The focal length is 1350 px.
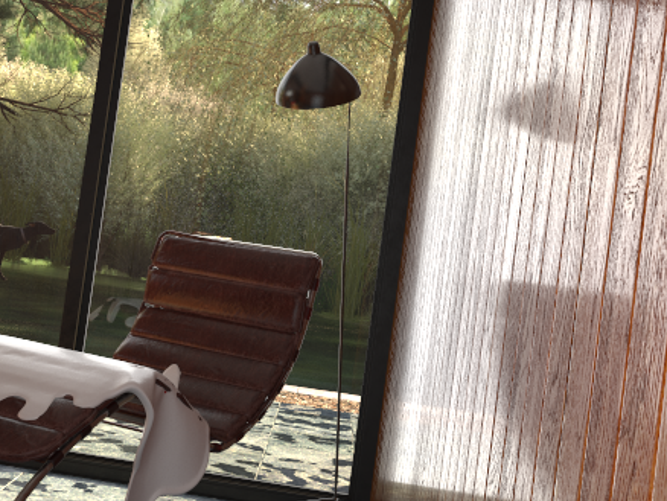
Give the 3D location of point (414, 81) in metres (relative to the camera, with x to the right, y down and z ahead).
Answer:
(0.28, -0.58, 4.65)

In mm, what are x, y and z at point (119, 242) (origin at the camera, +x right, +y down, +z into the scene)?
(-752, -26, 4721)

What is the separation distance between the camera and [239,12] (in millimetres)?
4712

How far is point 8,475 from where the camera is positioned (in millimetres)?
4506

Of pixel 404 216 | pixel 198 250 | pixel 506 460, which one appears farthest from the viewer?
pixel 404 216

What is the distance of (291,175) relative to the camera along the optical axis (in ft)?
15.5

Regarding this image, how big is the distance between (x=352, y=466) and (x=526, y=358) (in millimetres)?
3211

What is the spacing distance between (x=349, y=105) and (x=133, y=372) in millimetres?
1339

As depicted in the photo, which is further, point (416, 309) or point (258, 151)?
point (258, 151)

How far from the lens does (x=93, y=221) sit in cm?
472

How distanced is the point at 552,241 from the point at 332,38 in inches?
130

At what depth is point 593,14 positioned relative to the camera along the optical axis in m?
1.40

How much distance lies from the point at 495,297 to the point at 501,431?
0.27 m

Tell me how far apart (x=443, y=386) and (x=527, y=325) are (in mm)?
948

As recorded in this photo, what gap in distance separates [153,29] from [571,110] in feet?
11.2

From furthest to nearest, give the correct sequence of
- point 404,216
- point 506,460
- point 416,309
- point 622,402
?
1. point 404,216
2. point 416,309
3. point 506,460
4. point 622,402

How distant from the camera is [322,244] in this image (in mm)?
4723

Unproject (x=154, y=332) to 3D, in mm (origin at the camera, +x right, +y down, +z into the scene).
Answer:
(-551, 252, 4155)

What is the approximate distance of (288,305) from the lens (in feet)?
13.1

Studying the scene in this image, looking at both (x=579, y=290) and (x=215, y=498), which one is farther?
(x=215, y=498)

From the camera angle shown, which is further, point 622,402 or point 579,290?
point 579,290

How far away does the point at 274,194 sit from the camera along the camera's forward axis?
15.5 ft

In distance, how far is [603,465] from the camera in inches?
43.5
